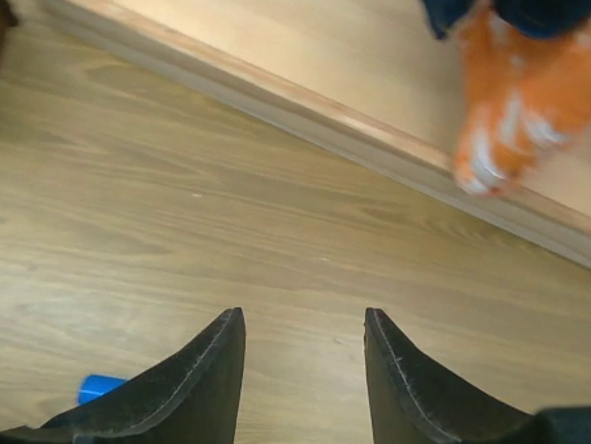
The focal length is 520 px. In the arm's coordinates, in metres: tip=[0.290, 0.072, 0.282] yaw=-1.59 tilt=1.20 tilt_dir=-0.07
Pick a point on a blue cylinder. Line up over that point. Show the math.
Blue cylinder: pixel (91, 386)
Spot straight below the gripper: (276, 387)
Gap right in the picture ~ -0.131 m
Gap up in the picture ~ -0.002 m
Picture right, in the arm's axes = (cos(yaw), sin(yaw)) = (cos(-1.59), sin(-1.59)) = (-0.019, -1.000)
Picture up, in the arm's axes = (-sin(yaw), cos(yaw)) = (1.000, -0.019)
Move = gap right * picture right + gap up * picture up = -0.131 * (-0.019, -1.000) + (-0.002) * (1.000, -0.019) = (0.000, 0.131) m
New position = tip + move = (0.290, 0.072) + (0.000, 0.131) = (0.290, 0.203) m
Length of the move = sqrt(0.000**2 + 0.131**2) = 0.131 m
Lined up to begin with (within 0.02 m)? 0.131 >= 0.02, so no
